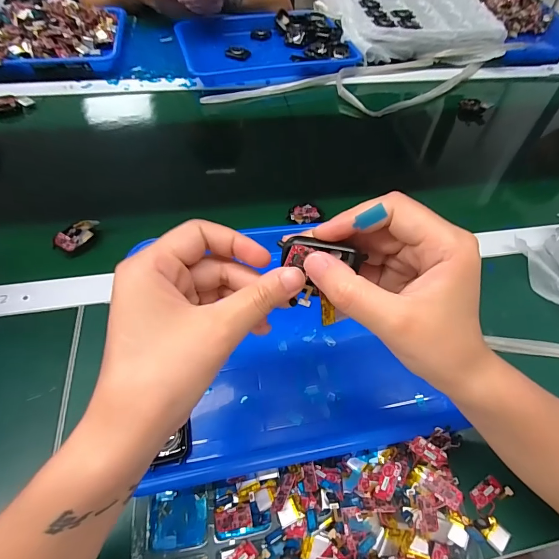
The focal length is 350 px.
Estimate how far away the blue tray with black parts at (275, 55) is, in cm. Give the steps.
Endpoints: (182, 55), (354, 45)
Physical size ≈ 33.9 cm
Size in pixels = √((354 - 182)² + (55 - 45)²) = 172 px
Distance from the camera = focal length × physical size / size in pixels = 350 × 33.9 / 172 = 69.0 cm
